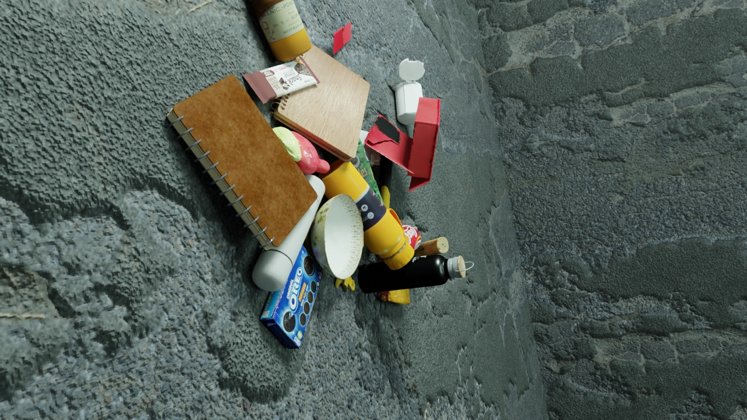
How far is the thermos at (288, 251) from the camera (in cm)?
84.2
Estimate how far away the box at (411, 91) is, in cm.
142.9
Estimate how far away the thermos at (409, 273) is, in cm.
106.7
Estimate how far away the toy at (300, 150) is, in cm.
89.2
